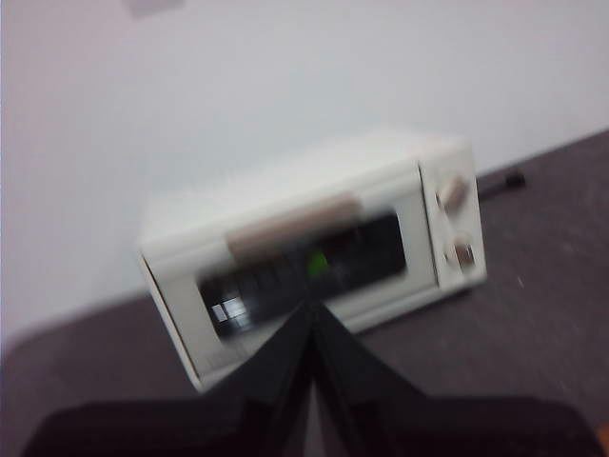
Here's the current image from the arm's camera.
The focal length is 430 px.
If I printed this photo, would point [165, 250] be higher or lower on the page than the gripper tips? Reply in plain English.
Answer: In the photo, point [165, 250] appears higher than the gripper tips.
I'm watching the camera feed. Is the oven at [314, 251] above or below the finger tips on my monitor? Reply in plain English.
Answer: The oven at [314, 251] appears above the finger tips in the image.
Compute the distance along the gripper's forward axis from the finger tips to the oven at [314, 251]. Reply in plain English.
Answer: Approx. 317 millimetres.
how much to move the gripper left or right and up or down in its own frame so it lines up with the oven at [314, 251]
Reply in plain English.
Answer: Shift 2 millimetres right and 113 millimetres down.
